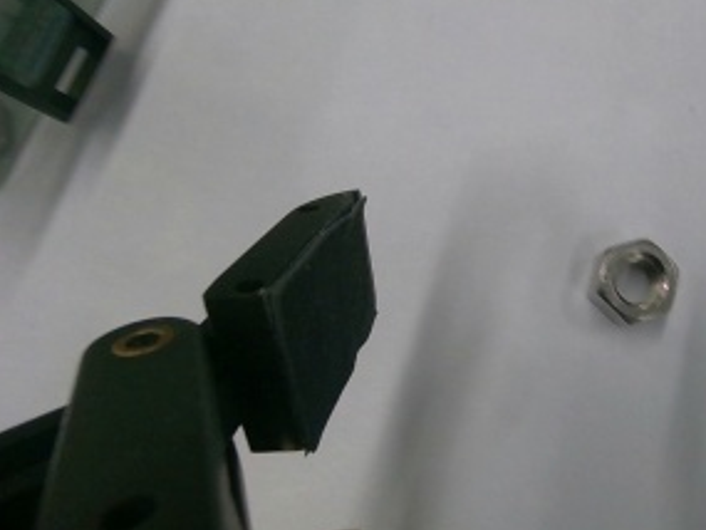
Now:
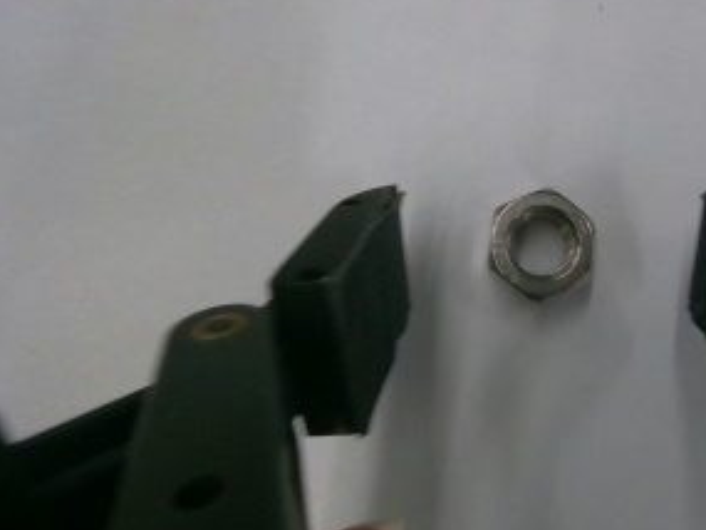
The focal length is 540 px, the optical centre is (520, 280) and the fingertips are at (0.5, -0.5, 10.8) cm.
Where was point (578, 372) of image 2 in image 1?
[653, 384]
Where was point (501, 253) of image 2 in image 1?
[608, 284]
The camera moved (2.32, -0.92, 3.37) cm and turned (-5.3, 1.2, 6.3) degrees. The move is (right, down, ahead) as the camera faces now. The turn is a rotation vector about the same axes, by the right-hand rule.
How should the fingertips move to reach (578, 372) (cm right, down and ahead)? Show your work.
Same point in image 1: (653, 384)
Lens distortion: small
Corrected for the turn = (653, 384) rotated by (5.3, -1.2, -6.3) degrees = (647, 318)
Parallax in x = 647 - 578 = 69 px
Pixels from centre = 647 - 520 = 127 px
Depth = (focal length * move right - pixels from centre * move ahead) / parallax = (540 * 2.32 - 127 * 3.37) / 69 = (1252.8 - 427.99) / 69 = 824.81 / 69 = 12.0 cm
Right of the camera = (x - centre x) * depth / focal length = (578 - 520) * 12.0 / 540 = 1.3 cm
Down from the camera = (y - centre y) * depth / focal length = (372 - 280) * 12.0 / 540 = 2.0 cm
Offset = (right, down, depth) - fingertips = (1.3, 2.0, 12.0) - (0.5, -0.5, 10.8) = (0.8, 2.5, 1.2) cm
Between the fingers? no
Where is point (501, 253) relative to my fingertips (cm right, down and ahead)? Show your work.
Same point in image 1: (608, 284)
Lens distortion: small
Corrected for the turn = (608, 284) rotated by (5.3, -1.2, -6.3) degrees = (594, 225)
Parallax in x = 594 - 501 = 93 px
Pixels from centre = 594 - 520 = 74 px
Depth = (focal length * move right - pixels from centre * move ahead) / parallax = (540 * 2.32 - 74 * 3.37) / 93 = (1252.8 - 249.38) / 93 = 1003.42 / 93 = 10.8 cm
Right of the camera = (x - centre x) * depth / focal length = (501 - 520) * 10.8 / 540 = -0.4 cm
Down from the camera = (y - centre y) * depth / focal length = (253 - 280) * 10.8 / 540 = -0.5 cm
Offset = (right, down, depth) - fingertips = (-0.4, -0.5, 10.8) - (0.5, -0.5, 10.8) = (-0.9, 0.0, 0.0) cm
Between the fingers? yes
